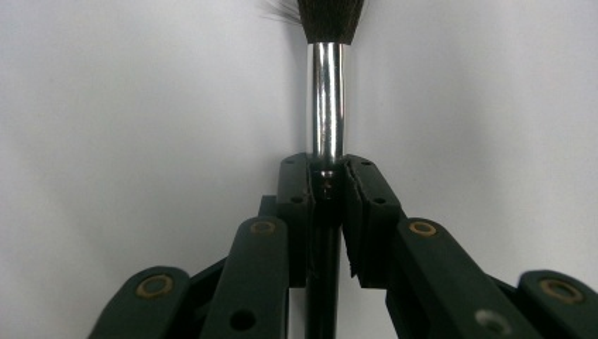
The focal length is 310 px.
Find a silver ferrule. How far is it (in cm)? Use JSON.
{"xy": [326, 52], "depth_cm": 8.1}
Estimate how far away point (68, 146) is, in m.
0.112
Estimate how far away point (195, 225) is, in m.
0.126
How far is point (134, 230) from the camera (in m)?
0.124
